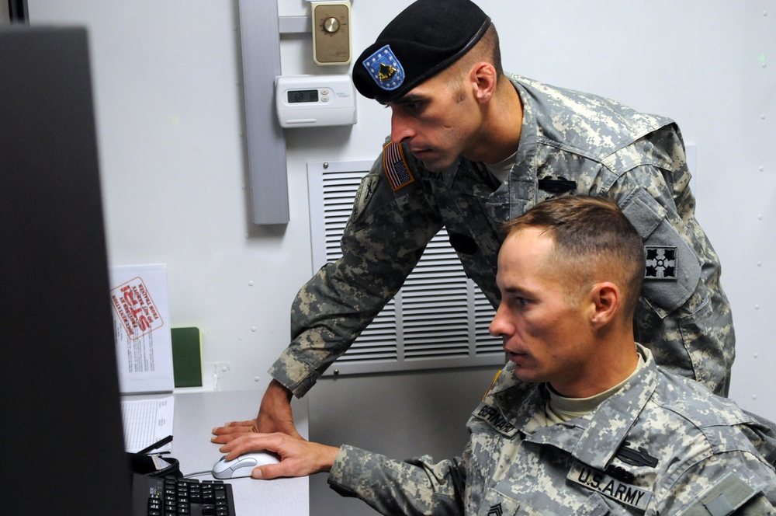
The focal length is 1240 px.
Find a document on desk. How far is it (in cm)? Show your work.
Location: (141, 327)
Endpoints: (136, 265), (147, 391)
Size in the image = √((147 - 136)² + (391 - 265)²) = 126 px
Physical size ≈ 23.7 cm
Distance = focal length · physical size / size in the image = 1240 · 23.7 / 126 = 233.2 cm
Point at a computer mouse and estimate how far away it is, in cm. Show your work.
Location: (242, 465)
Endpoints: (213, 472), (276, 455)
Size in the image = √((276 - 213)² + (472 - 455)²) = 65 px
Physical size ≈ 10.4 cm
Distance = focal length · physical size / size in the image = 1240 · 10.4 / 65 = 198.4 cm
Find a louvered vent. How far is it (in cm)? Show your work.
Location: (420, 302)
Endpoints: (307, 164), (464, 366)
Size in the image = √((464 - 307)² + (366 - 164)²) = 256 px
Physical size ≈ 52.2 cm
Distance = focal length · physical size / size in the image = 1240 · 52.2 / 256 = 252.8 cm
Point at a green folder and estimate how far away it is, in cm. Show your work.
Location: (187, 357)
Endpoints: (185, 328), (188, 386)
Size in the image = √((188 - 185)² + (386 - 328)²) = 58 px
Physical size ≈ 11.3 cm
Distance = focal length · physical size / size in the image = 1240 · 11.3 / 58 = 241.6 cm
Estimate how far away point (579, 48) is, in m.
2.460
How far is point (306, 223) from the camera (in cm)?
248.0
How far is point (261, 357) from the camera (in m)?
2.523
